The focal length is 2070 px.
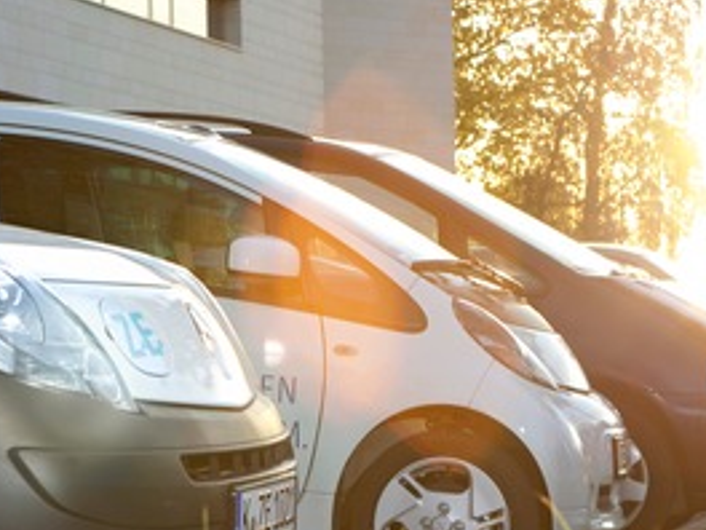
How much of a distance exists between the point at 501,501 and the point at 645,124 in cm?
4008

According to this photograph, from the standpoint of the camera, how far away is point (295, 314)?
723cm

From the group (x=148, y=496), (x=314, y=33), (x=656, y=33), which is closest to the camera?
(x=148, y=496)

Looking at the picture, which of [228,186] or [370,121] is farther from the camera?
[370,121]

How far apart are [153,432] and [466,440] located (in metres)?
2.83

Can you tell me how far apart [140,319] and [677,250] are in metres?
43.6

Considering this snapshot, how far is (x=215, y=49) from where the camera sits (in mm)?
35432

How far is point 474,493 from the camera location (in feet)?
23.7

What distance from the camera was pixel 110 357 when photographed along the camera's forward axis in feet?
15.1

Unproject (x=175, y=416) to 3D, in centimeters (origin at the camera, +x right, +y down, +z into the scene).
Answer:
(-39, 34, 466)

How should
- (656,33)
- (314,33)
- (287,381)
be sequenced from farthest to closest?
(656,33) > (314,33) > (287,381)

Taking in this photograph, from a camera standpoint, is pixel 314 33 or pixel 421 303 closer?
pixel 421 303

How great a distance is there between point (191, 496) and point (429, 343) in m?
2.71

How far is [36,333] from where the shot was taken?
14.7 ft

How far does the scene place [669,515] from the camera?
8790 mm

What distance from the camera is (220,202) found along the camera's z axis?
7.49 m

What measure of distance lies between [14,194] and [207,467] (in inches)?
125

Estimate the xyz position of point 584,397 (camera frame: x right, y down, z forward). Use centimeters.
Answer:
(85, 49, 759)

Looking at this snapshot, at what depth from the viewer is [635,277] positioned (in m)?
9.15

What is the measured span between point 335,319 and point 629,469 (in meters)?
1.42

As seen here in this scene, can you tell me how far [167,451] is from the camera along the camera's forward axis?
179 inches

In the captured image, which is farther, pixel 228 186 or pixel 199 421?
pixel 228 186

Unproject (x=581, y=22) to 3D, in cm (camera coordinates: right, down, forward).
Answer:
(513, -545, 4627)
